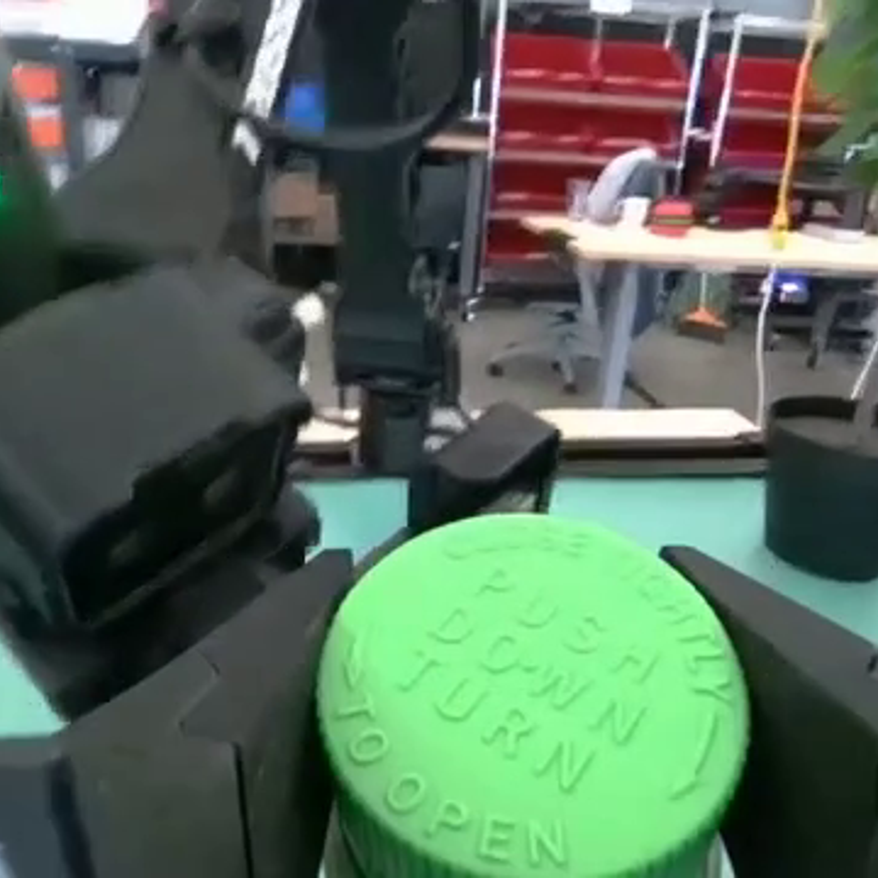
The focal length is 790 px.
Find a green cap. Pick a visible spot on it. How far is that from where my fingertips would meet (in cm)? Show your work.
Where the fingertips would meet: at (501, 577), depth ~ 10.9 cm
Green cap: at (532, 696), depth ~ 7.4 cm
Forward = object depth - fingertip depth = 7.4 - 10.9 = -3.5 cm
Right of the fingertips ~ 0.0 cm
Down from the fingertips ~ 0.5 cm
Straight-line distance = sqrt(forward**2 + right**2 + down**2) = sqrt((-3.5)**2 + 0.0**2 + 0.5**2) = 3.5 cm
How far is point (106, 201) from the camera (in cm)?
23.5
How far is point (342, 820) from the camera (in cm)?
7.9
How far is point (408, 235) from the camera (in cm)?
49.6
